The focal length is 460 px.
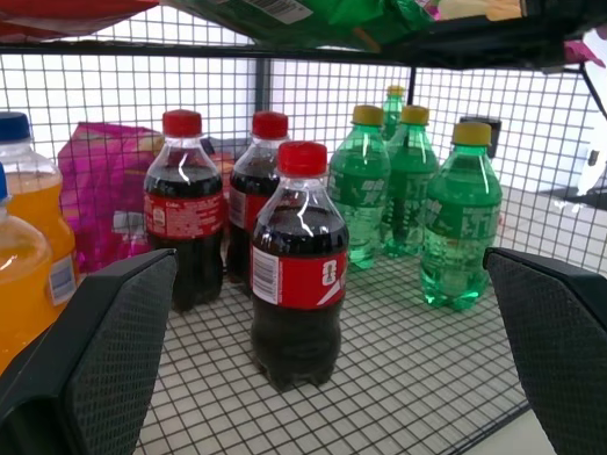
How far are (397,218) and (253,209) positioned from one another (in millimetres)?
180

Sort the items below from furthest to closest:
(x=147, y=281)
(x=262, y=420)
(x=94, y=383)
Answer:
(x=262, y=420) → (x=147, y=281) → (x=94, y=383)

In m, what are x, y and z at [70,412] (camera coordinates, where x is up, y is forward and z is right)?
(-0.024, 0.058, -0.030)

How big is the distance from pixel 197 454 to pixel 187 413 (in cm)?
3.1

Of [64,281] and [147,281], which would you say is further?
[64,281]

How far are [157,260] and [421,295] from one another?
36.7 cm

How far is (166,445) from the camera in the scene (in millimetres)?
250

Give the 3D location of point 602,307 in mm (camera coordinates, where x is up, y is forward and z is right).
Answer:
(-12, 72, 46)

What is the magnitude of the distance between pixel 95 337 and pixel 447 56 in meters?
0.230

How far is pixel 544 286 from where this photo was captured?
82mm

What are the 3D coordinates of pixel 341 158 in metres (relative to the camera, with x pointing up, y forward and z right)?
(0.064, 0.426, 0.035)

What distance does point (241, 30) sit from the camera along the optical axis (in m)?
0.247

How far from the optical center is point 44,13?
14.5 centimetres

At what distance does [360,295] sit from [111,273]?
1.152 ft

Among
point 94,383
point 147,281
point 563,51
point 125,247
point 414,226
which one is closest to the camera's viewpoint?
point 94,383

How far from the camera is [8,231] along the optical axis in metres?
0.188

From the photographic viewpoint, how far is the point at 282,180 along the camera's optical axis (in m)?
0.270

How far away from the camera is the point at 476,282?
15.37 inches

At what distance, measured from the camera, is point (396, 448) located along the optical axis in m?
0.259

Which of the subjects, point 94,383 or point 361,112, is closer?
point 94,383

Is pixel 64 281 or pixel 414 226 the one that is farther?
pixel 414 226

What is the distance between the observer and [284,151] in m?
0.261

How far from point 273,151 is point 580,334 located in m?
0.307
